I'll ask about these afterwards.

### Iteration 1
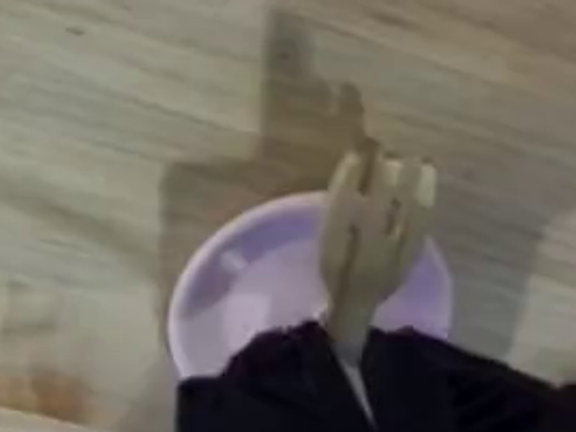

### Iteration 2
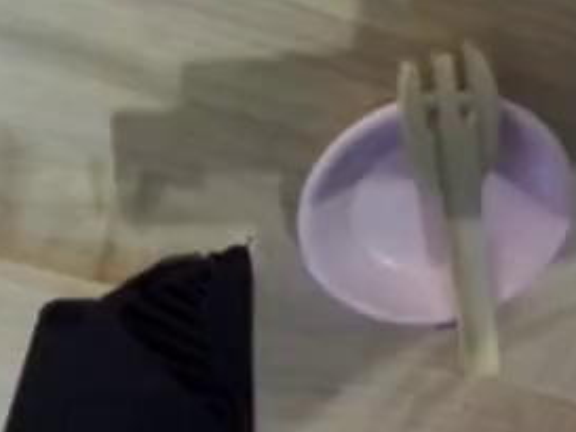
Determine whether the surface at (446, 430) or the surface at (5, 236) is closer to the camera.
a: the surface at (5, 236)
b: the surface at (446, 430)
a
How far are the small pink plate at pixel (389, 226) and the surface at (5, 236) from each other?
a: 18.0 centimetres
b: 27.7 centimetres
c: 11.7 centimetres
c
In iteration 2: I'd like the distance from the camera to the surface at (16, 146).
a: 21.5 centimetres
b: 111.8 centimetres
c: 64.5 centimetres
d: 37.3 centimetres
a
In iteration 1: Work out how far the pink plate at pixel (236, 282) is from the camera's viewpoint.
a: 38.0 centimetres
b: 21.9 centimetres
b
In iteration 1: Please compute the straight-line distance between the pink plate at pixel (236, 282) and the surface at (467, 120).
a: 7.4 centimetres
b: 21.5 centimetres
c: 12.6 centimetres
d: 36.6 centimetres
a
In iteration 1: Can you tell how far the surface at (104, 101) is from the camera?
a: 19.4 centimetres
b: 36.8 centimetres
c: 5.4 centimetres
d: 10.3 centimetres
a
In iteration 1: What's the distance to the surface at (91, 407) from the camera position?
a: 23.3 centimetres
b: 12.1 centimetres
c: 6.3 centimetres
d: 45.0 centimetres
a
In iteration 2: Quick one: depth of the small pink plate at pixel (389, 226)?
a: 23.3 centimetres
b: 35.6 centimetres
a
